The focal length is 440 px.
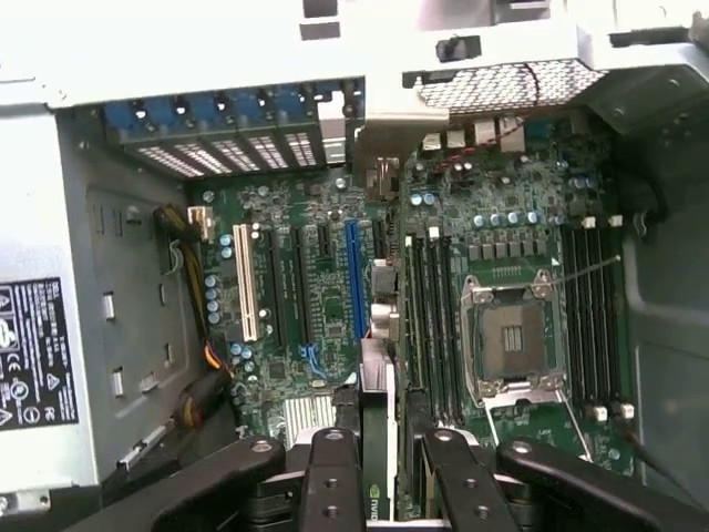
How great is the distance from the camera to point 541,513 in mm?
94

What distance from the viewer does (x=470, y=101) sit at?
10.47 inches

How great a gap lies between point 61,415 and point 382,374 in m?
0.147

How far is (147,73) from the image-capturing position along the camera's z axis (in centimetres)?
17.9

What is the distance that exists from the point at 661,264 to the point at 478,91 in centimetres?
18.1

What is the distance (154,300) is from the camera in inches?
10.42

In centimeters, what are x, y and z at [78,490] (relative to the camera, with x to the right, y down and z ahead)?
(-12.1, 9.6, 19.0)

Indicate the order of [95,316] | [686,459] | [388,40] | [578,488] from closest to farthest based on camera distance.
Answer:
[578,488], [388,40], [95,316], [686,459]

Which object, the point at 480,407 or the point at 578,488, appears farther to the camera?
the point at 480,407

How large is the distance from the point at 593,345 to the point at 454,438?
28.0 centimetres

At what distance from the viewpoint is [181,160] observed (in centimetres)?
26.5

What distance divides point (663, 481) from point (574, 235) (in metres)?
0.189

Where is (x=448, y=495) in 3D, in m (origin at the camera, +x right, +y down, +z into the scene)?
(0.017, 0.041, 0.080)

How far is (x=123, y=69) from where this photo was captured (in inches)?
7.02

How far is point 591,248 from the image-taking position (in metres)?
0.330

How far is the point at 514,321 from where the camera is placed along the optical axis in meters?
0.332

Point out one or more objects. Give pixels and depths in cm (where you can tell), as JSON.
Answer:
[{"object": "gpu", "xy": [377, 487]}, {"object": "motherboard", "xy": [322, 283], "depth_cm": 33.1}]

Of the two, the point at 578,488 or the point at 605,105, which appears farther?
the point at 605,105
